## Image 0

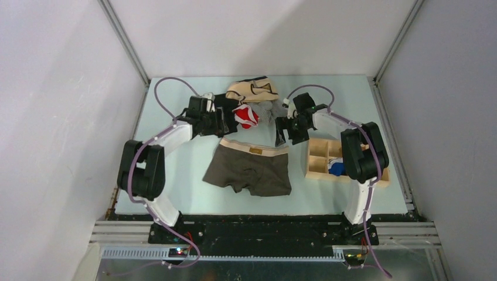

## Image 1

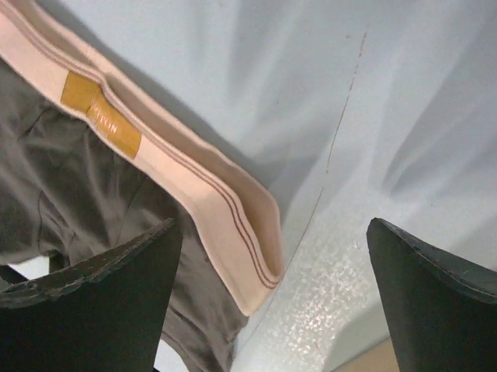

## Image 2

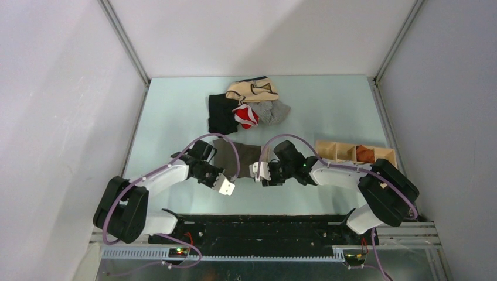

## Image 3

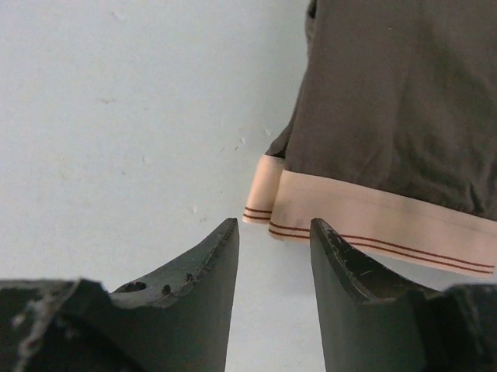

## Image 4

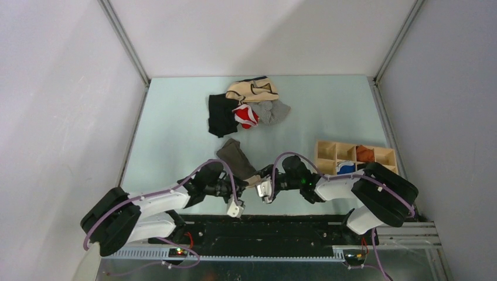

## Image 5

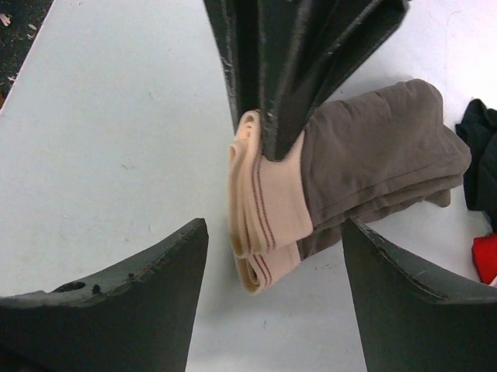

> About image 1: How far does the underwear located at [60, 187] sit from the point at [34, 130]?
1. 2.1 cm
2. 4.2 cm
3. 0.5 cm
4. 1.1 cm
2
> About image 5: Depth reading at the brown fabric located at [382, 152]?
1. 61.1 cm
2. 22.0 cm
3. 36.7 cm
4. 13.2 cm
2
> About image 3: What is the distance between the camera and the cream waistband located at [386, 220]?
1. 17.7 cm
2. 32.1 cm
1
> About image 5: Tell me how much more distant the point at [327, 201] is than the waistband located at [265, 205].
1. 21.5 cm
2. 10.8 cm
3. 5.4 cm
3
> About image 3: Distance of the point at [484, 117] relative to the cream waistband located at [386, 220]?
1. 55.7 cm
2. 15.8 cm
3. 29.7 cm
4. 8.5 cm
4
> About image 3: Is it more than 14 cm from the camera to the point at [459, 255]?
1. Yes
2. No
1
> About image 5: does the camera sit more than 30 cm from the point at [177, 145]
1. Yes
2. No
2
